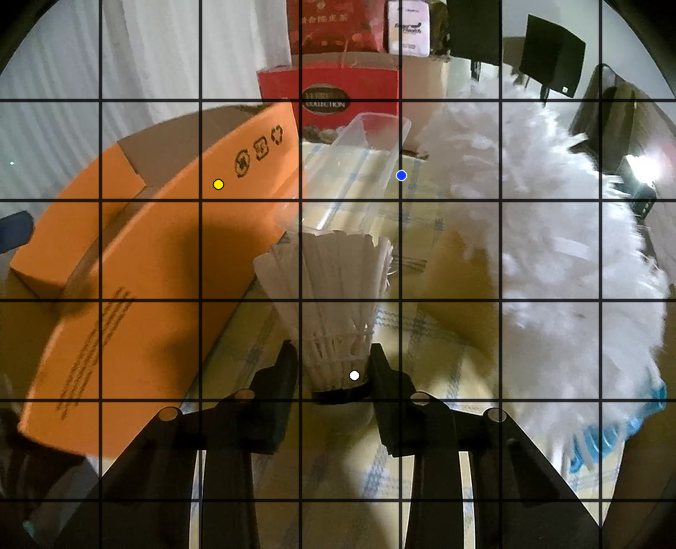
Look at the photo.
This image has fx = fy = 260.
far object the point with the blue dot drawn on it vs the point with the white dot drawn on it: The point with the blue dot drawn on it
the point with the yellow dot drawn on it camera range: 12 cm
